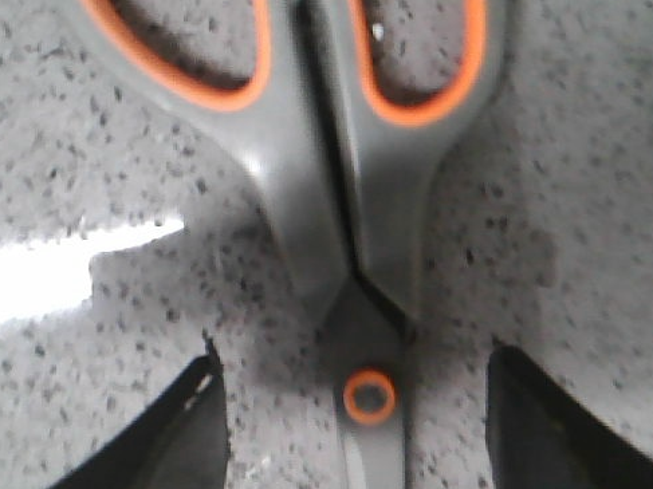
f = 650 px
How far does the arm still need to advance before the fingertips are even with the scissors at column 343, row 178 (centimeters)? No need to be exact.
Roughly 2cm.
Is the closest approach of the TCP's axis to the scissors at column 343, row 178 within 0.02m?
No.
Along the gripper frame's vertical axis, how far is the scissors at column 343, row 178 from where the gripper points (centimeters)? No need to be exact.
4cm up.
